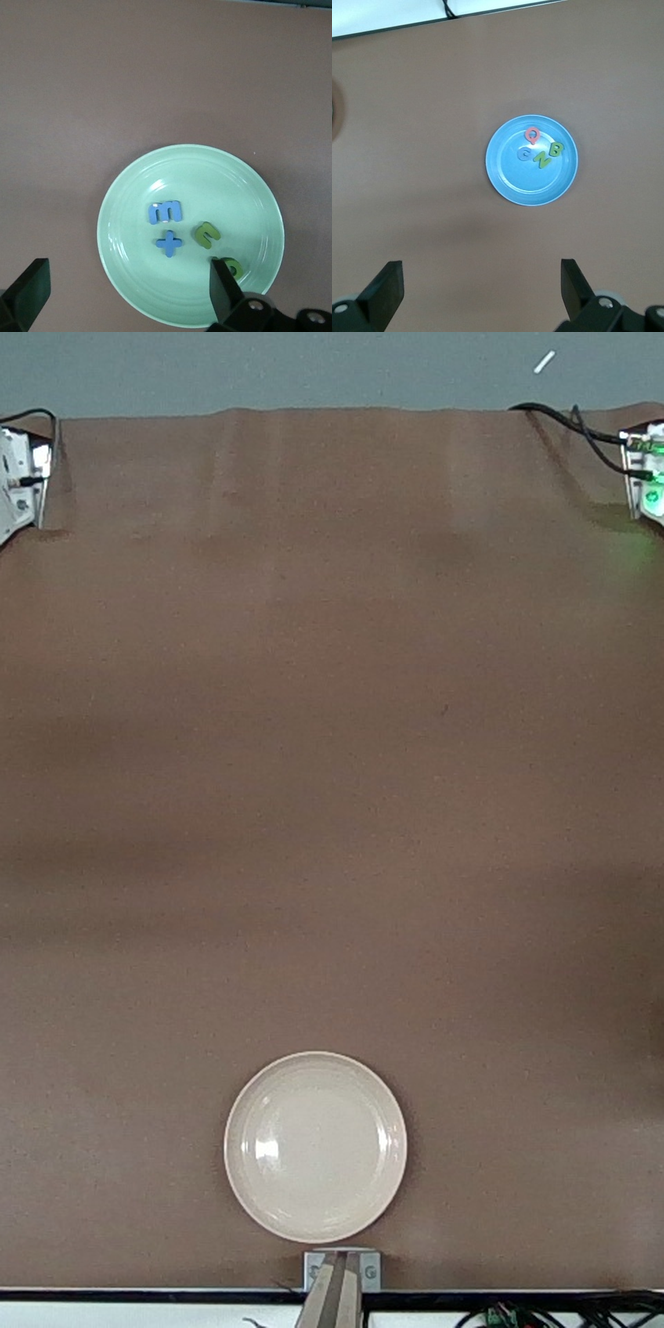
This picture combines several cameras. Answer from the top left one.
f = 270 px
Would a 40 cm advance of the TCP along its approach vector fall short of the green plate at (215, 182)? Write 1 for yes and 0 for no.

0

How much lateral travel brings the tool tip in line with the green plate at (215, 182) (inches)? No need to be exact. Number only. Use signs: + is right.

+3

